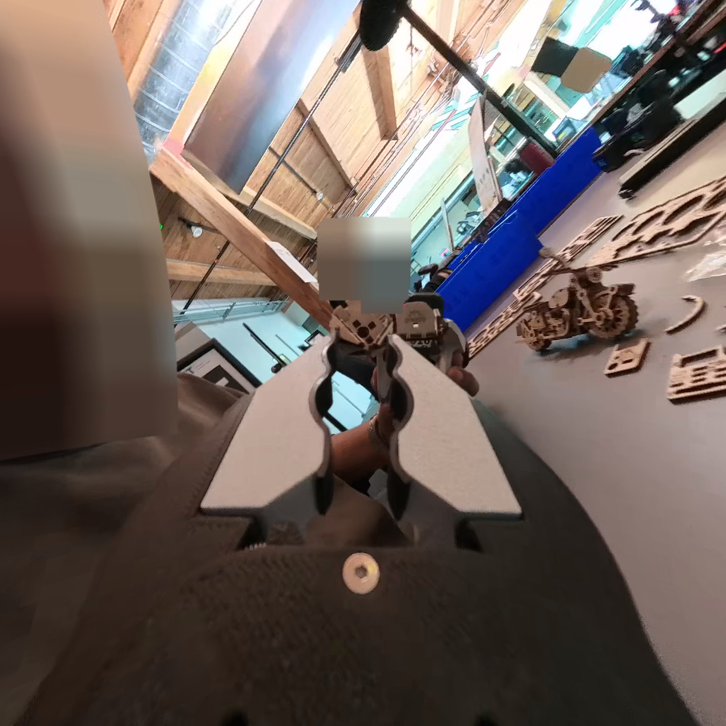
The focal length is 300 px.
From the viewpoint of this photo, the spot at pixel (333, 340) is 12.5 centimetres away.
Relative to the camera, the spot at pixel (187, 209) is deeper than the spot at pixel (76, 475) by 309.9 centimetres.
A string stretched from the spot at pixel (390, 93) to the spot at pixel (333, 340) would measure 583.1 centimetres.
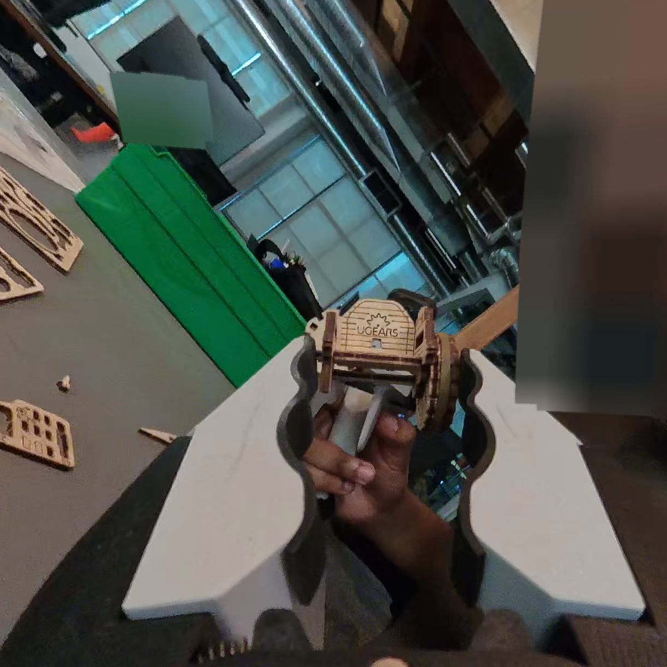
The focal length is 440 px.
From the viewpoint of this photo, the spot at pixel (153, 316) is 43.1 centimetres away.
Relative to the camera, the spot at pixel (317, 5) is deeper than the spot at pixel (400, 298) by 441.6 centimetres.
A string stretched from the spot at pixel (67, 448) to the spot at pixel (317, 5) would measure 558.2 centimetres.
